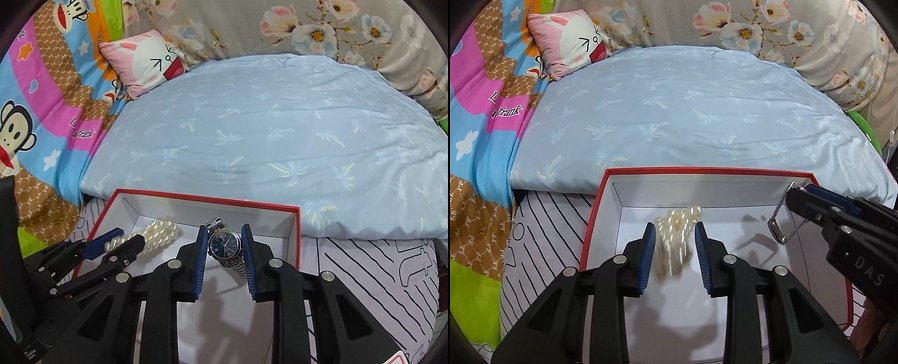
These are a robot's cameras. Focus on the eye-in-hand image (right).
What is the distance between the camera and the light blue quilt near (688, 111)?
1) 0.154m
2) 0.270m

2

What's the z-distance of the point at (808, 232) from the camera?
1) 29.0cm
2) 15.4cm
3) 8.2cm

2

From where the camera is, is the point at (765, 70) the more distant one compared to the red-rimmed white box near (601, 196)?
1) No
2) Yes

2

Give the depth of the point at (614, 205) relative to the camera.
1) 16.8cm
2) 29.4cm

1

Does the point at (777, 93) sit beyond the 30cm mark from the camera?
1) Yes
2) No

1

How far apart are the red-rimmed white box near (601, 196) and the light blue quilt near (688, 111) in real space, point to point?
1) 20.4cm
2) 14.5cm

1

